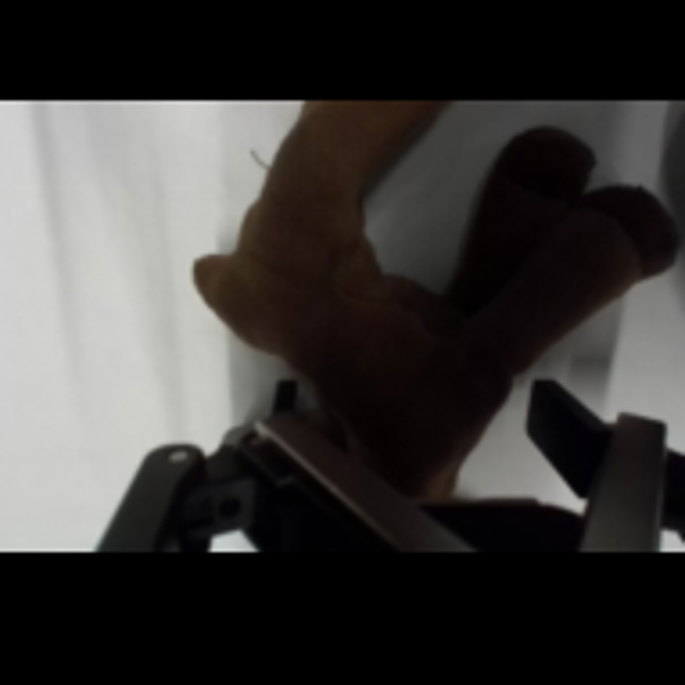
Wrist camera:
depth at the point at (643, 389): 17.6 cm
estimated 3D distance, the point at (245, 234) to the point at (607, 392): 15.3 cm
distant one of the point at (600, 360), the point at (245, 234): the point at (600, 360)
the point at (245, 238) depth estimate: 13.0 cm
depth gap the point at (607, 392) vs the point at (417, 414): 4.5 cm
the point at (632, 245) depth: 13.3 cm
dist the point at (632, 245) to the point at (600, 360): 5.7 cm
